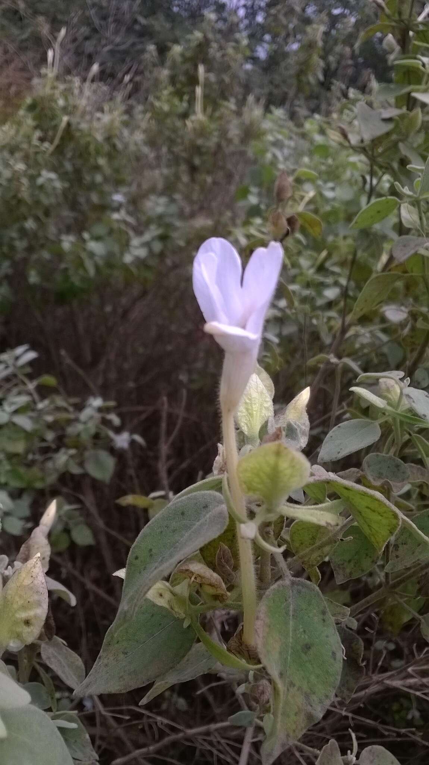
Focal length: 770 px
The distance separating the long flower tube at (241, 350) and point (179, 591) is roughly 73 millimeters.
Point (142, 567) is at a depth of 172 millimeters.
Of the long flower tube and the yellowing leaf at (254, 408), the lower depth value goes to the long flower tube.
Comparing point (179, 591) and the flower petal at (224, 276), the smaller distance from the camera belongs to the flower petal at (224, 276).
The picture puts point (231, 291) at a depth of 167 millimeters.
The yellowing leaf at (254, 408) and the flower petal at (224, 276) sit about 47 millimeters from each other.
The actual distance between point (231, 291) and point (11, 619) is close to 110 millimeters.
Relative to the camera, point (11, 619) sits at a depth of 207 millimeters.
